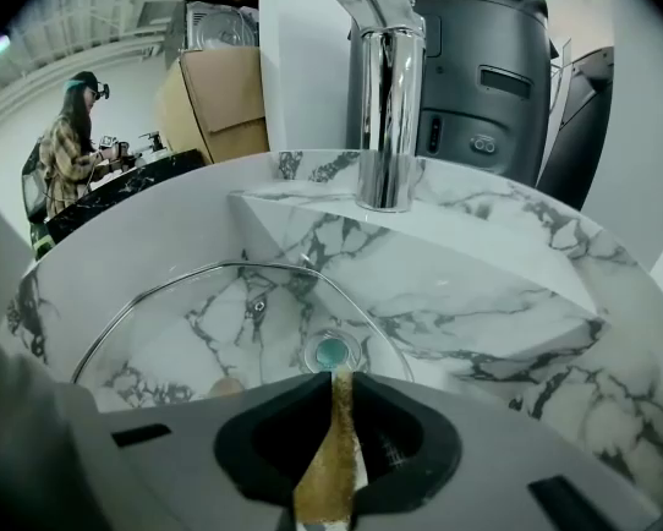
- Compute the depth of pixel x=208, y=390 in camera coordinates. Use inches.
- 6 inches
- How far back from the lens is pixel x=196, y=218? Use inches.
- 8 inches
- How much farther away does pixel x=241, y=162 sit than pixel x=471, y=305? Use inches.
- 5 inches
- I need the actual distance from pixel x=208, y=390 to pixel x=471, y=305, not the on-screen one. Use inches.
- 10 inches
